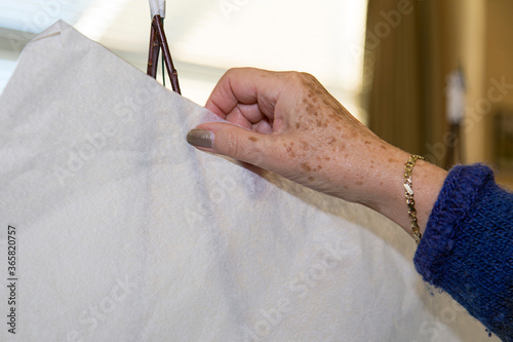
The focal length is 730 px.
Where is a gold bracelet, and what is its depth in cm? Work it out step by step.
Pixel: (410, 196)
Opposite edges: (410, 156), (417, 243)
Size in pixels = √((417 − 410)² + (243 − 156)²) = 87 px
True size ≈ 6.2 cm
Depth = focal length × true size ÷ size in pixels = 730 × 6.2 ÷ 87 = 52.0 cm
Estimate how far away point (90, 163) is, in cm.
49.4
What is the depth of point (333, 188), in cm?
53.1
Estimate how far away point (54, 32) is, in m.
0.489
